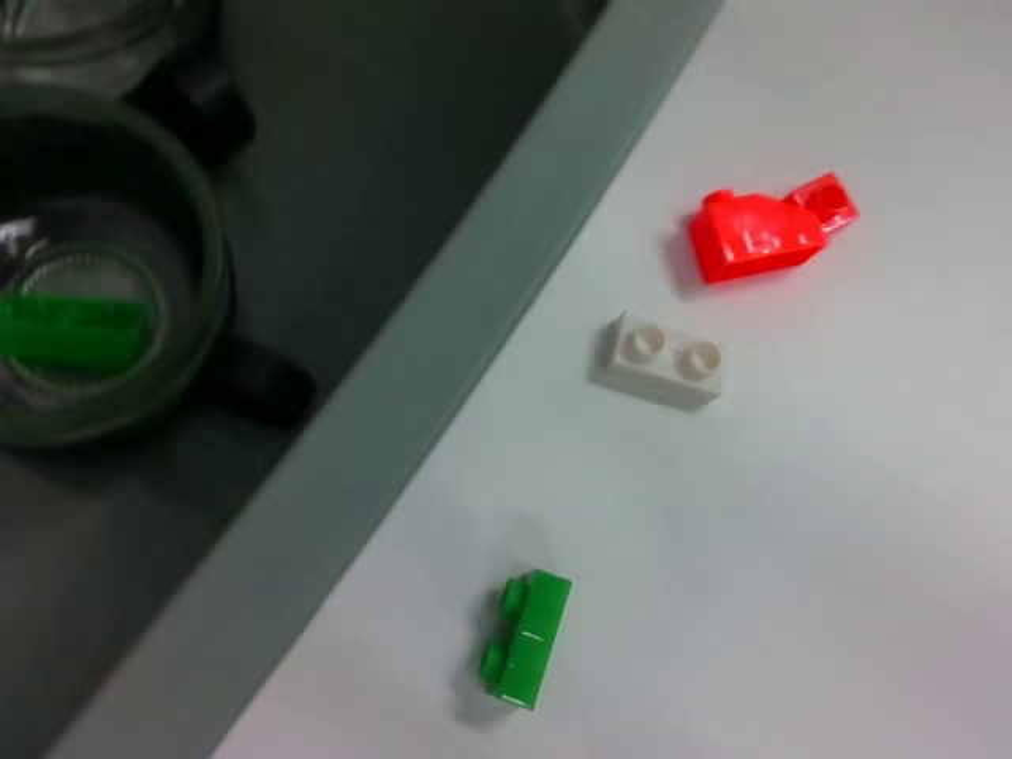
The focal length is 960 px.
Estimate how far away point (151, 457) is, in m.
0.23
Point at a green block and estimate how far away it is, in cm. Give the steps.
Position in the image: (525, 636)
Endpoints: (502, 700), (542, 570)
Apparent size = √((542 - 502)² + (700 - 570)²) = 136 px
Real size ≈ 3.1 cm
Distance from the camera = focal length · real size / apparent size = 960 · 3.1 / 136 = 21.9 cm
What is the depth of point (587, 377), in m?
0.26
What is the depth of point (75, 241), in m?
0.24
